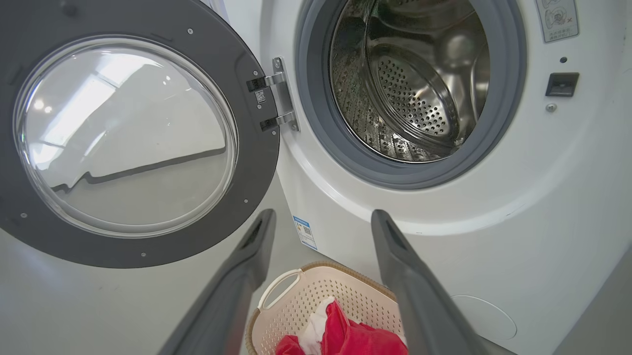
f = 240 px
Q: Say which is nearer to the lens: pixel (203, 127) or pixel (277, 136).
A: pixel (203, 127)
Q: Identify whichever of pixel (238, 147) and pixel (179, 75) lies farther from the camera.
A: pixel (238, 147)
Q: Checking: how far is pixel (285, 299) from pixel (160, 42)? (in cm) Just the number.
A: 48
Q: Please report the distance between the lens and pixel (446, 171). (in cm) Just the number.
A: 33
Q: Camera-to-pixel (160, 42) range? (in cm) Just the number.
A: 33
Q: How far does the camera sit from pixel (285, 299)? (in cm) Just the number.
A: 47
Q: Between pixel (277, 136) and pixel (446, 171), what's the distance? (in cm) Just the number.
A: 31
